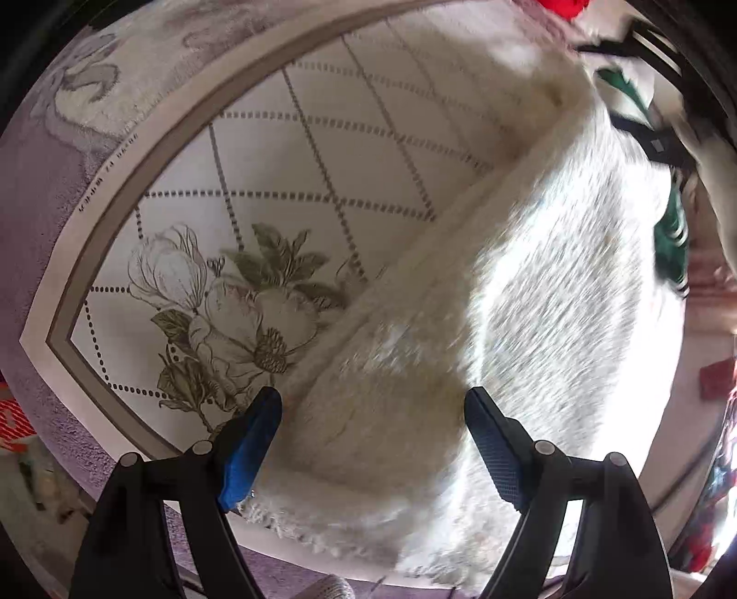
In the comparison between the spot at 155,346 and the spot at 590,422, the closer to the camera is the spot at 155,346.
Measured in 3D, the distance from the spot at 155,346 to the spot at 559,332 is 8 inches.
Ranking the spot at 487,149 and the spot at 559,332 by depth, the farther comes out as the spot at 487,149.
The estimated distance from the spot at 487,149 to the spot at 295,141 is 5 inches.
The spot at 359,409 lies at roughly 4 inches from the camera.
